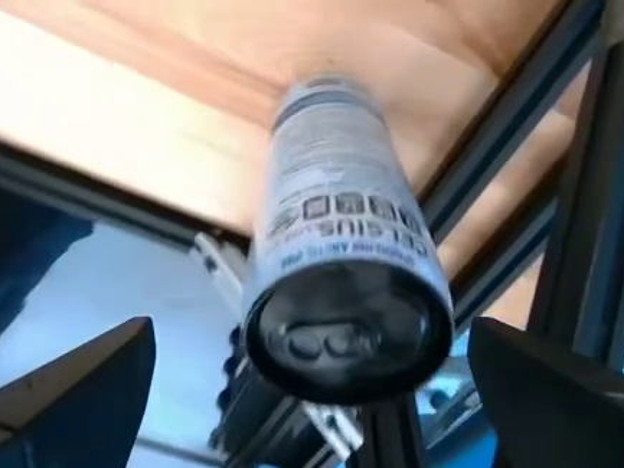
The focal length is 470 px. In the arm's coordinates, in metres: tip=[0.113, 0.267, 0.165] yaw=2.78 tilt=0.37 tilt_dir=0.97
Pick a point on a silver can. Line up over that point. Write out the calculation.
Silver can: at (339, 231)
Going straight down, the gripper lands at: (321, 287)
Error right in the picture ≈ 0.004 m
Error up in the picture ≈ 0.009 m
Picture right, in the arm's axes = (cos(yaw), sin(yaw)) = (cos(2.78), sin(2.78)) = (-0.935, 0.354)
Picture up, in the arm's axes = (-sin(yaw), cos(yaw)) = (-0.354, -0.935)
Move = error right × picture right + error up × picture up = 0.004 × (-0.935, 0.354) + 0.009 × (-0.354, -0.935) = (-0.007, -0.007) m
Goal = tip + move = (0.113, 0.267) + (-0.007, -0.007) = (0.106, 0.260) m
Distance to move = √((-0.007)² + (-0.007)²) = 0.010 m
Lined up before the move (within 0.02 m)? 0.010 < 0.02, so yes
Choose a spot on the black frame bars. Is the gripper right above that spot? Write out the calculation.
Black frame bars: at (600, 187)
Going straight down, the gripper lands at: (321, 287)
Error right in the picture ≈ 0.086 m
Error up in the picture ≈ 0.008 m
Picture right, in the arm's axes = (cos(yaw), sin(yaw)) = (cos(2.78), sin(2.78)) = (-0.935, 0.354)
Picture up, in the arm's axes = (-sin(yaw), cos(yaw)) = (-0.354, -0.935)
Move = error right × picture right + error up × picture up = 0.086 × (-0.935, 0.354) + 0.008 × (-0.354, -0.935) = (-0.083, 0.023) m
Goal = tip + move = (0.113, 0.267) + (-0.083, 0.023) = (0.030, 0.290) m
Distance to move = √((-0.083)² + 0.023²) = 0.086 m
Lined up (within 0.02 m)? 0.086 ≥ 0.02, so no
